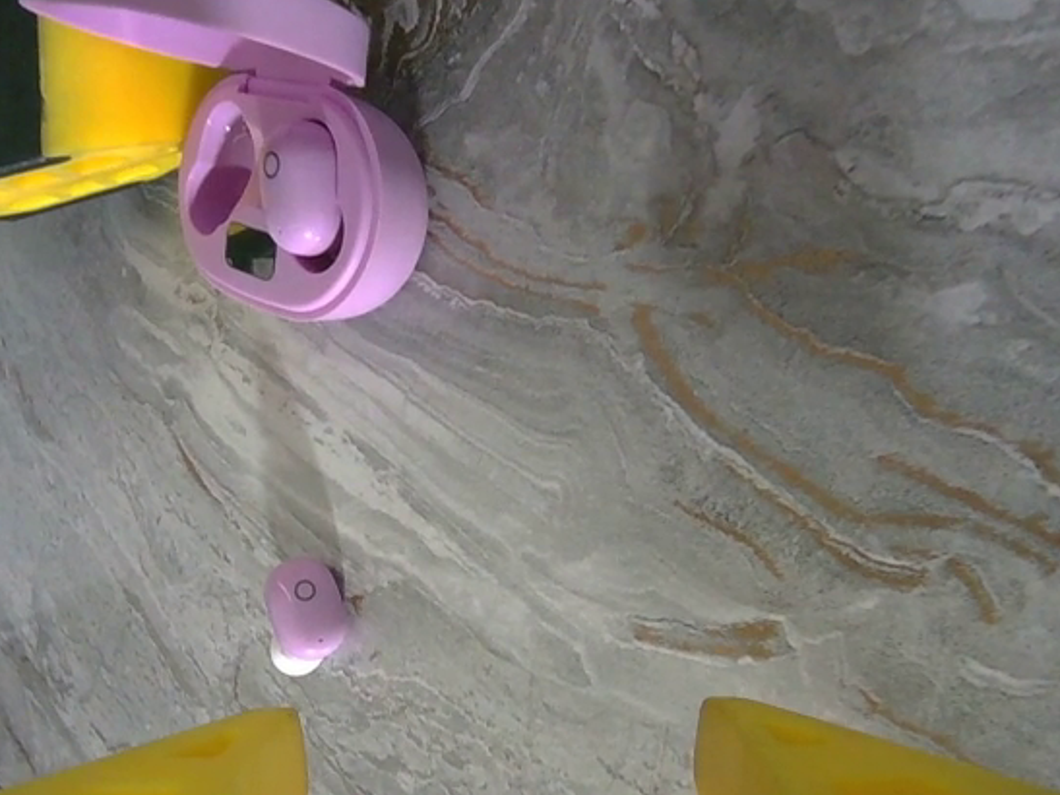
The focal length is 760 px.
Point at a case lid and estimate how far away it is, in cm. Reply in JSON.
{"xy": [289, 33], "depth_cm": 10.3}
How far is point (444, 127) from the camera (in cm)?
13.2
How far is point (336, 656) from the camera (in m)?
0.17
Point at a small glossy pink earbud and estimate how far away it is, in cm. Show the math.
Pixel: (299, 159)
Edges: (295, 123), (304, 257)
Apparent size = sqrt((304 - 295)**2 + (257 - 123)**2) = 134 px
True size ~ 2.2 cm
Distance from the camera = focal length * true size / apparent size = 760 * 2.2 / 134 = 12.5 cm
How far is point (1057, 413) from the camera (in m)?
0.08
